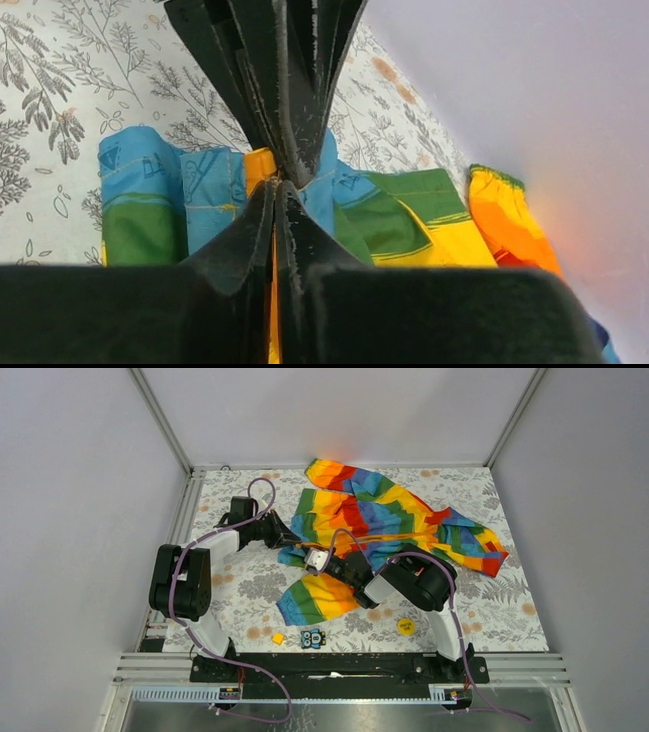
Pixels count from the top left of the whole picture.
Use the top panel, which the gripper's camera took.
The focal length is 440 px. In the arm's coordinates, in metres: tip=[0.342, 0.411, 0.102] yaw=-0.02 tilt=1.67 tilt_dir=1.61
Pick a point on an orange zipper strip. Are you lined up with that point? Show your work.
Orange zipper strip: at (259, 163)
Where the gripper would land, going straight down: (167, 299)
Error right in the image ≈ -0.005 m (as if seen from straight overhead; perspective puts the point's pixel right of the landing spot)
Error up in the image ≈ 0.011 m
Image right, in the arm's axes = (cos(yaw), sin(yaw)) = (cos(-0.02), sin(-0.02)) = (1.000, -0.020)
Image up, in the arm's axes = (-sin(yaw), cos(yaw)) = (0.020, 1.000)
Move = error right · image right + error up · image up = -0.005 · (1.000, -0.020) + 0.011 · (0.020, 1.000) = (-0.005, 0.011) m
Goal = tip + move = (0.342, 0.411) + (-0.005, 0.011) = (0.337, 0.422) m
Distance to move = √((-0.005)² + 0.011²) = 0.012 m
Lined up (within 0.02 m)? 0.012 < 0.02, so yes
